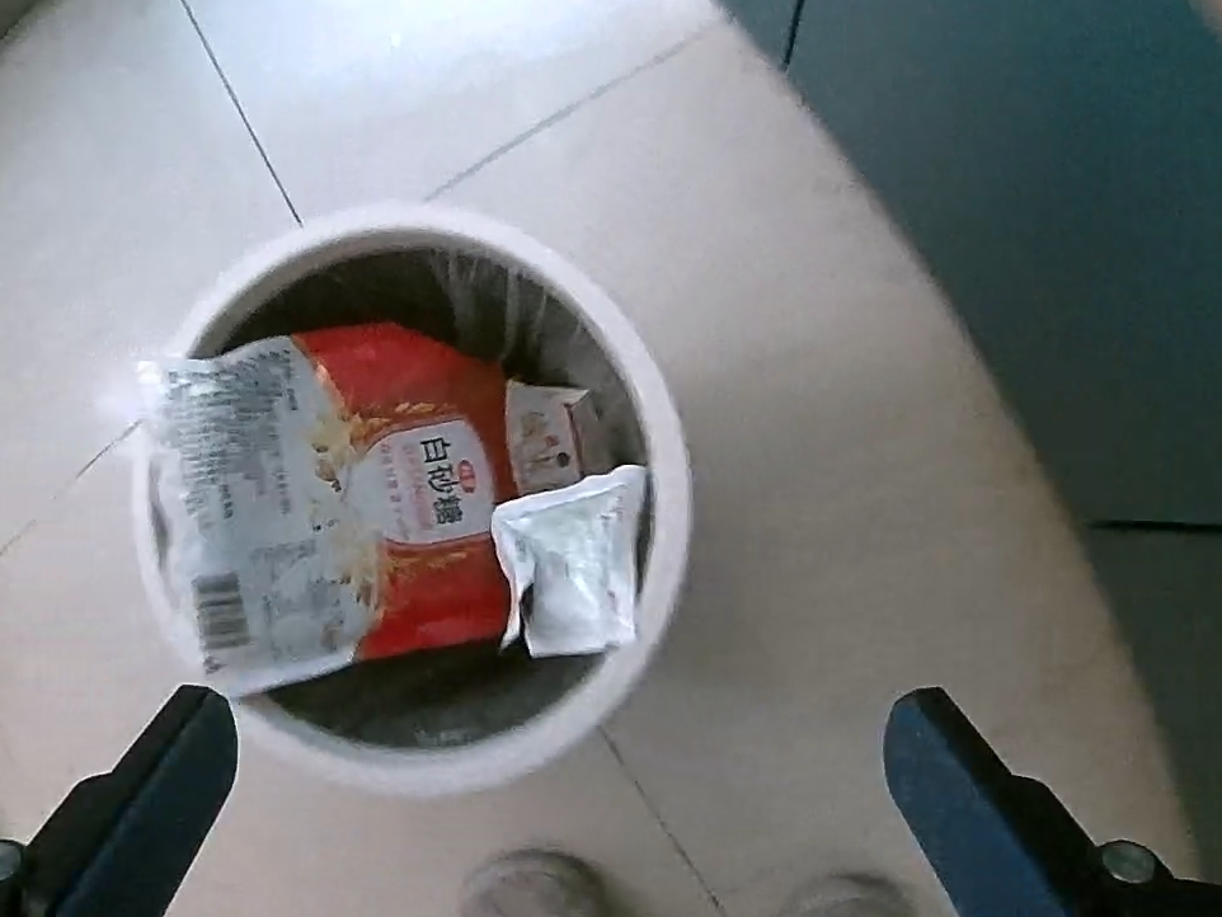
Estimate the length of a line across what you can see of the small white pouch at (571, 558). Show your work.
Actual span ≈ 6.9 cm
Edge pixels: (568, 485), (576, 655)
Apparent span = √((576 − 568)² + (655 − 485)²) = 170 px
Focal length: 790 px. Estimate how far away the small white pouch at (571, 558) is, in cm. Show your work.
Distance = focal length × actual span ÷ apparent span = 790 × 6.9 ÷ 170 = 32.1 cm
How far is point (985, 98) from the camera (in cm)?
26.7
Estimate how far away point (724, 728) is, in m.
0.522
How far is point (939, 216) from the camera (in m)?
0.381
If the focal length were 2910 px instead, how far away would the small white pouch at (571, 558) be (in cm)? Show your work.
Distance = focal length × actual span ÷ apparent span = 2910 × 6.9 ÷ 170 = 118.1 cm
